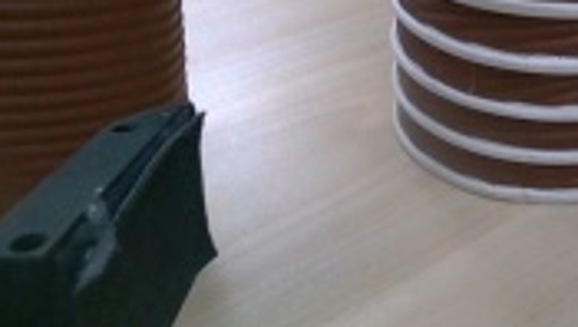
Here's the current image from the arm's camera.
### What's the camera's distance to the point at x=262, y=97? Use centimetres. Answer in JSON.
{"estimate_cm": 24.9}

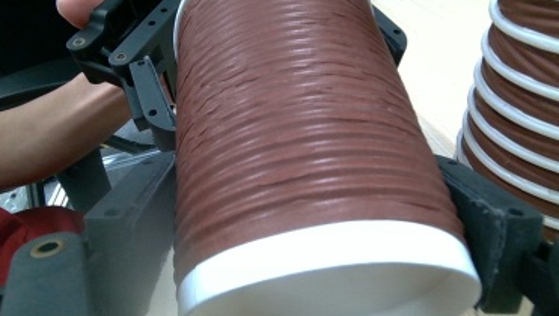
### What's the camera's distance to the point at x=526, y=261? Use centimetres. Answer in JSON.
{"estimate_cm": 6.6}

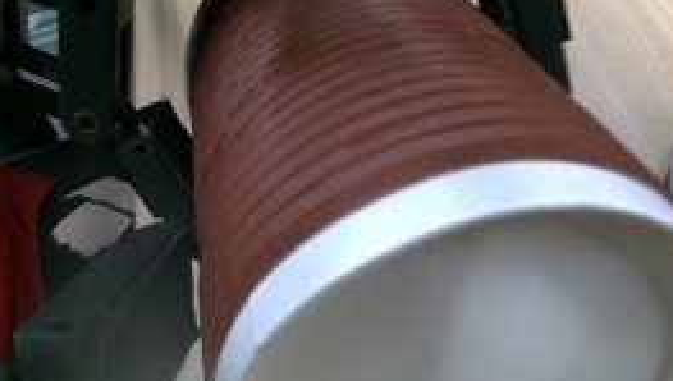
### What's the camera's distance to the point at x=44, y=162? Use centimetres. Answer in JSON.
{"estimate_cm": 40.5}

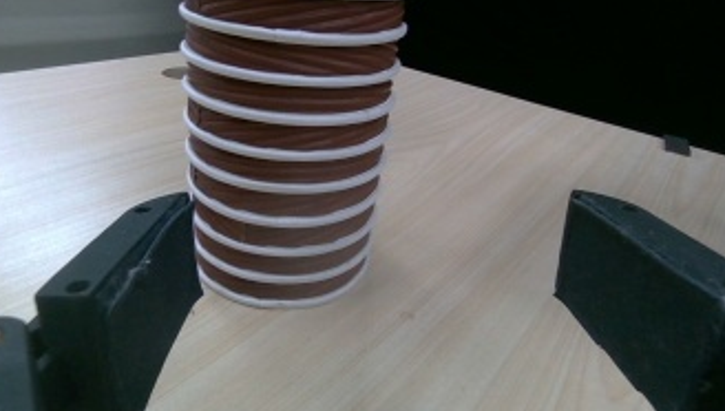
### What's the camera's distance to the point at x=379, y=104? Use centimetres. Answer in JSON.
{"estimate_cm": 18.5}

